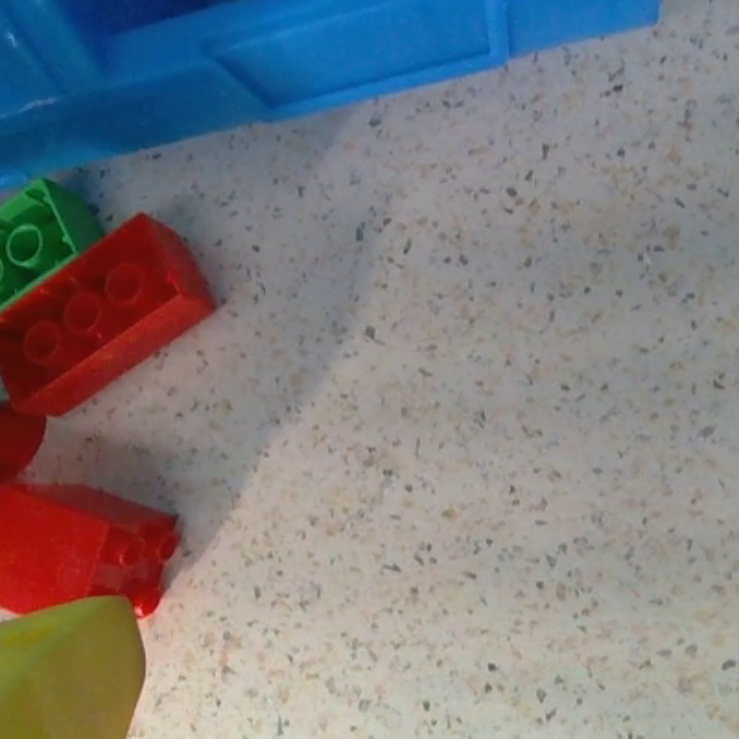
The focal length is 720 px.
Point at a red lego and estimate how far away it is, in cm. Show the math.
Location: (135, 290)
Edges: (4, 381), (189, 253)
Size in the image = √((189 − 4)² + (381 − 253)²) = 225 px
Real size ≈ 6.7 cm
Depth = focal length × real size ÷ size in the image = 720 × 6.7 ÷ 225 = 21.4 cm
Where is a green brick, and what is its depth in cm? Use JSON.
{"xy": [41, 229], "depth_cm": 22.3}
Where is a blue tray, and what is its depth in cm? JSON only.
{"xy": [118, 50], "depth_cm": 18.4}
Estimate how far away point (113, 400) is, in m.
0.232
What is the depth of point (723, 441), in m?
0.189
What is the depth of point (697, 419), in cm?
19.2
